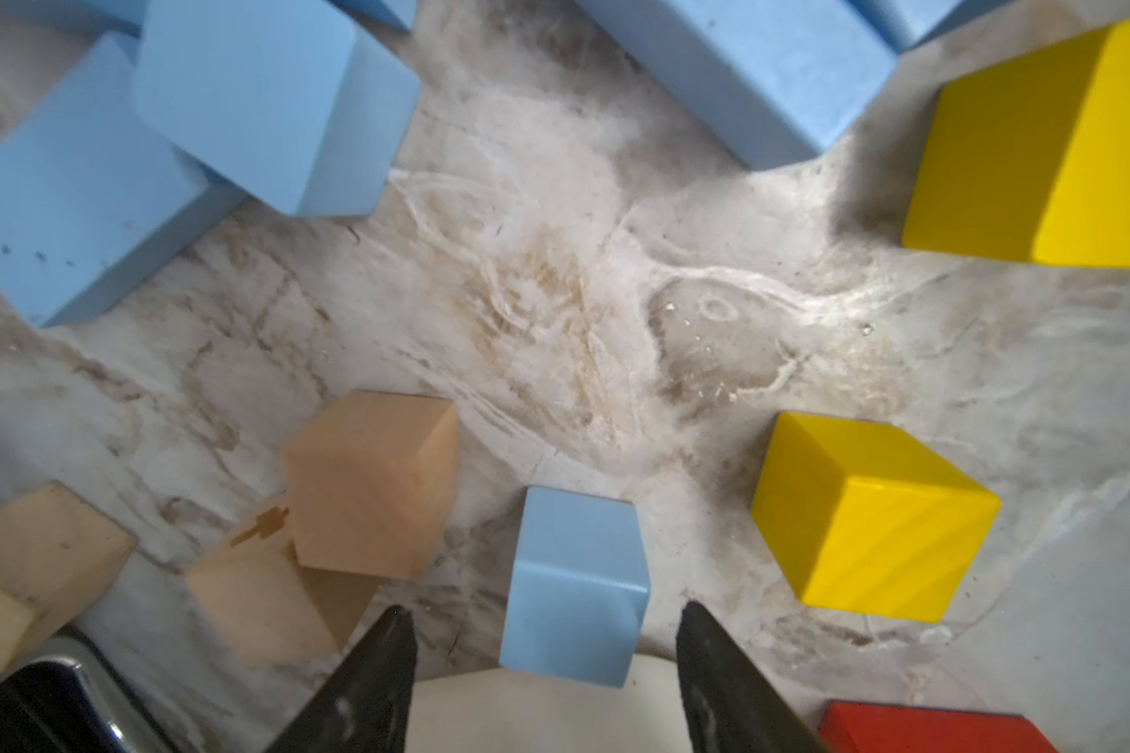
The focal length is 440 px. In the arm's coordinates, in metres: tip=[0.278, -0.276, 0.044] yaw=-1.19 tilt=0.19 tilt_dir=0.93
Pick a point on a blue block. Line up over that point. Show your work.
Blue block: pixel (577, 601)
Where the gripper would land: (547, 622)
Error right in the picture ≈ 0.007 m
Error up in the picture ≈ 0.006 m
Picture right, in the arm's axes = (cos(yaw), sin(yaw)) = (cos(-1.19), sin(-1.19)) = (0.372, -0.928)
Picture up, in the arm's axes = (-sin(yaw), cos(yaw)) = (0.928, 0.372)
Move = error right × picture right + error up × picture up = 0.007 × (0.372, -0.928) + 0.006 × (0.928, 0.372) = (0.008, -0.004) m
New position = tip + move = (0.278, -0.276) + (0.008, -0.004) = (0.286, -0.280) m
Distance to move = √(0.008² + (-0.004)²) = 0.009 m
Lined up to begin with (within 0.02 m)? 0.009 < 0.02, so yes
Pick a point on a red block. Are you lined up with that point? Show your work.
Red block: pixel (861, 727)
Where the gripper would land: (547, 622)
Error right in the picture ≈ 0.090 m
Error up in the picture ≈ -0.057 m
Picture right, in the arm's axes = (cos(yaw), sin(yaw)) = (cos(-1.19), sin(-1.19)) = (0.372, -0.928)
Picture up, in the arm's axes = (-sin(yaw), cos(yaw)) = (0.928, 0.372)
Move = error right × picture right + error up × picture up = 0.090 × (0.372, -0.928) + (-0.057) × (0.928, 0.372) = (-0.019, -0.105) m
New position = tip + move = (0.278, -0.276) + (-0.019, -0.105) = (0.259, -0.381) m
Distance to move = √((-0.019)² + (-0.105)²) = 0.107 m
Lined up (within 0.02 m)? 0.107 ≥ 0.02, so no
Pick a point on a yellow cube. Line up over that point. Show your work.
Yellow cube: pixel (874, 520)
Where the gripper would land: (547, 622)
Error right in the picture ≈ 0.062 m
Error up in the picture ≈ 0.026 m
Picture right, in the arm's axes = (cos(yaw), sin(yaw)) = (cos(-1.19), sin(-1.19)) = (0.372, -0.928)
Picture up, in the arm's axes = (-sin(yaw), cos(yaw)) = (0.928, 0.372)
Move = error right × picture right + error up × picture up = 0.062 × (0.372, -0.928) + 0.026 × (0.928, 0.372) = (0.047, -0.048) m
New position = tip + move = (0.278, -0.276) + (0.047, -0.048) = (0.325, -0.324) m
Distance to move = √(0.047² + (-0.048)²) = 0.067 m
Lined up to begin with (within 0.02 m)? 0.067 ≥ 0.02, so no
